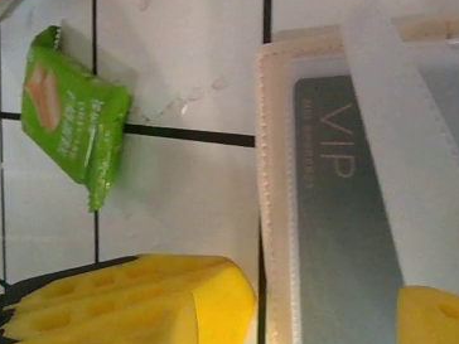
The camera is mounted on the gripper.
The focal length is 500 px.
The small green packet and the raised leaf: which one is closer to the gripper's fingertips? the raised leaf
Moving left or right — which one takes the gripper toward the grey card? right
Which side is the holder at <274, 204> on compared to the raised leaf in the image, right or left? left
To get the grey card to the small green packet, which way does it have to go in the frame: down or up? up
